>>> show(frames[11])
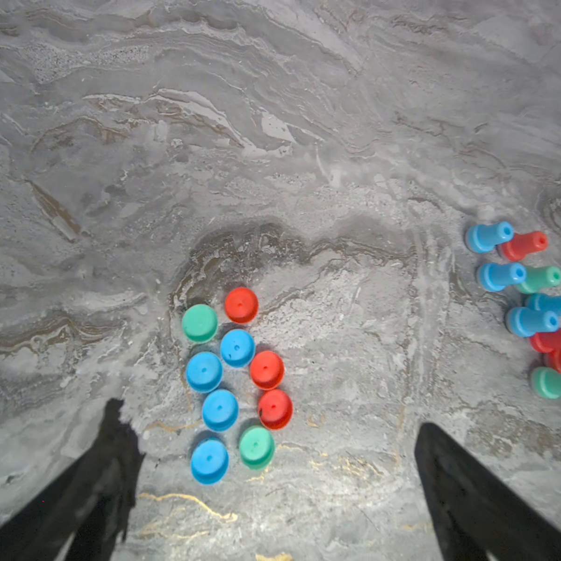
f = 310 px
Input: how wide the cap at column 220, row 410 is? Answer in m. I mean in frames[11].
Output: Roughly 0.026 meters
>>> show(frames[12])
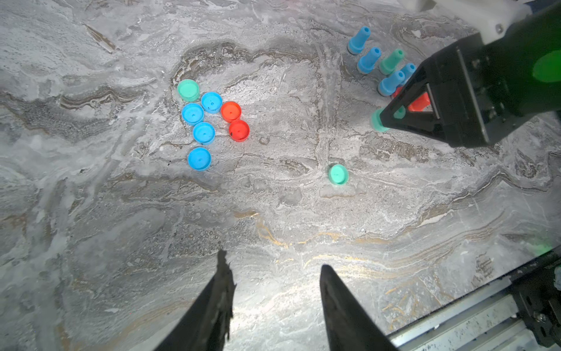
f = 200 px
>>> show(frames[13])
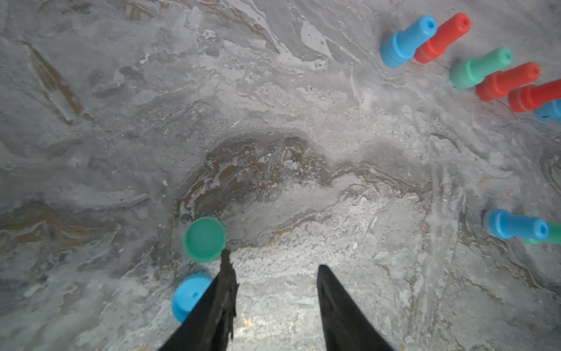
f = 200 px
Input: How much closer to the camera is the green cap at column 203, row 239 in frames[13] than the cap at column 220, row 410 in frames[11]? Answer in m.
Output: 0.098 meters
